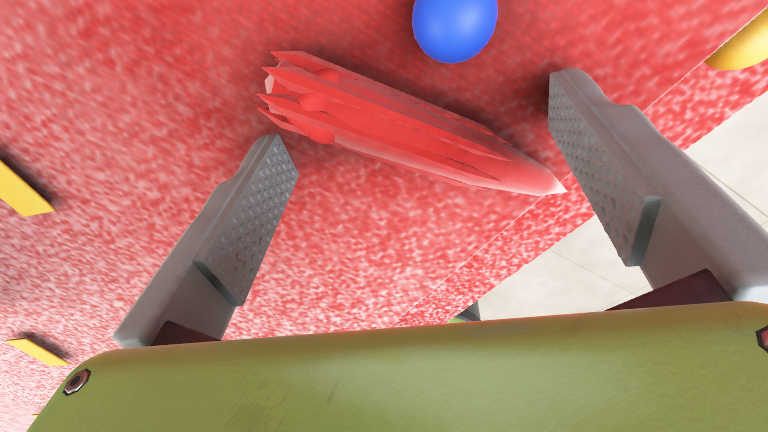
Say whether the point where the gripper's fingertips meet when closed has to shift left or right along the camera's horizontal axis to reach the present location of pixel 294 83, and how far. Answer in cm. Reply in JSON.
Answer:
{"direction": "left", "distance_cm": 3.9}

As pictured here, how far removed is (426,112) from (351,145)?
0.029 metres

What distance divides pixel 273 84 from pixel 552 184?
11.2cm

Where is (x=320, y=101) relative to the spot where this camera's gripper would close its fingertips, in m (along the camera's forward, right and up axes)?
(-0.024, -0.031, 0.004)

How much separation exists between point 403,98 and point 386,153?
0.066ft

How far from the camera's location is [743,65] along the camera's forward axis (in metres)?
0.147

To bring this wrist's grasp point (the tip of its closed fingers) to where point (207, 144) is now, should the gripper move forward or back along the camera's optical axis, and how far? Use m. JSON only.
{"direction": "forward", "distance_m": 0.019}

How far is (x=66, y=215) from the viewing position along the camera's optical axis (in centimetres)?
19.9

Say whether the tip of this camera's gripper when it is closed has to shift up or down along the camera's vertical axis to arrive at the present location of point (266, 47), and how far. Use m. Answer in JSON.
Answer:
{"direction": "up", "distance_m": 0.028}

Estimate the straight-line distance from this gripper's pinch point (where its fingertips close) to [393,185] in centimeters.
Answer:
3.4

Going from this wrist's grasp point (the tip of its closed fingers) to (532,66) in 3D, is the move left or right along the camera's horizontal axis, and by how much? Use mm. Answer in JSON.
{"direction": "right", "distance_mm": 44}

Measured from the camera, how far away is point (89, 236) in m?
0.210

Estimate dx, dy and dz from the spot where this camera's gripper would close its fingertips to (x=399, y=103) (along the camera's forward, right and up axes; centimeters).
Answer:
(-1.8, -0.4, 0.5)

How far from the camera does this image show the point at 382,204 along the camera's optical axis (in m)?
0.177

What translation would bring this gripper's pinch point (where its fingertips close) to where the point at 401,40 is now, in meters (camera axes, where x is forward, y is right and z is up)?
(-0.016, -0.003, 0.028)

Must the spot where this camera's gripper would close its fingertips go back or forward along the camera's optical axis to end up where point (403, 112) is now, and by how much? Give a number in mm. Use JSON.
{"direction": "back", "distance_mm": 19}

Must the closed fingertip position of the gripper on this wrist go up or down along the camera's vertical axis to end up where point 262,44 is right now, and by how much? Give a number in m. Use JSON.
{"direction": "up", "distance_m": 0.029}

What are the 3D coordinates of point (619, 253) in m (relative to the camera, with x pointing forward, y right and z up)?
(0.086, 0.057, -0.009)

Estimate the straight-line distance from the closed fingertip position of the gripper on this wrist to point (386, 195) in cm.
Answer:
4.1

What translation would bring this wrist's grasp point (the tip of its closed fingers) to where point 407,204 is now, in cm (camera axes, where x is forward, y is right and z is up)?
(3.4, 0.2, -2.8)
